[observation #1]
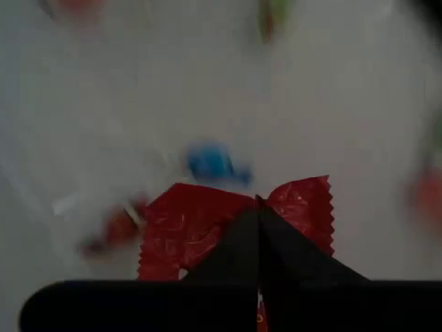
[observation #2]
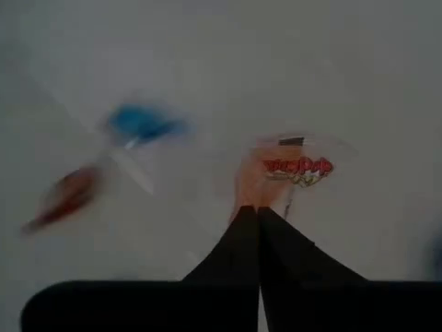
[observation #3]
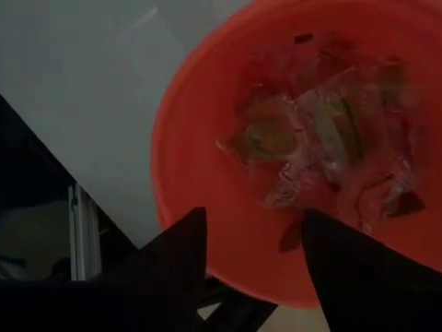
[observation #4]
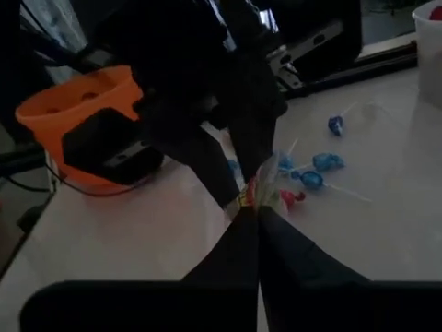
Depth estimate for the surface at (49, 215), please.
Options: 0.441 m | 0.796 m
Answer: 0.441 m
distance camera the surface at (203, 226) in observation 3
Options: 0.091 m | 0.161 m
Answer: 0.091 m
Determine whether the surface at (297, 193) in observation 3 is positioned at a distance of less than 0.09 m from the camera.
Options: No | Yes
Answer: No
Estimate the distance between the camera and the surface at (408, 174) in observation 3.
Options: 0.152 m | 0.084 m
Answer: 0.152 m
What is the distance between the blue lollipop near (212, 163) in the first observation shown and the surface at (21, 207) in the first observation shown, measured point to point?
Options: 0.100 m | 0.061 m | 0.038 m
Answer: 0.100 m
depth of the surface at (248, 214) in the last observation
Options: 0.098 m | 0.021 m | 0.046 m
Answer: 0.098 m
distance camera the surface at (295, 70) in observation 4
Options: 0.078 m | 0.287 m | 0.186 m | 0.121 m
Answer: 0.186 m
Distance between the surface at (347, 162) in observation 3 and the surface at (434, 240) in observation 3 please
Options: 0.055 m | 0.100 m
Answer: 0.055 m
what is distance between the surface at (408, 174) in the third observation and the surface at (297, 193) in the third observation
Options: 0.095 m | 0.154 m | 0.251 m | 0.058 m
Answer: 0.058 m
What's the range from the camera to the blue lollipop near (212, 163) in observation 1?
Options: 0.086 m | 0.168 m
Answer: 0.168 m
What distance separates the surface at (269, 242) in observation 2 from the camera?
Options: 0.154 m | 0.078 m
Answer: 0.078 m
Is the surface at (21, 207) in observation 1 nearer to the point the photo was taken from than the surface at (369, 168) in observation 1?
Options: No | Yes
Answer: Yes
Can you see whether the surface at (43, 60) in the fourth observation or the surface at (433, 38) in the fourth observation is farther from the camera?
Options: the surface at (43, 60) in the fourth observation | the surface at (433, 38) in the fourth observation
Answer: the surface at (43, 60) in the fourth observation
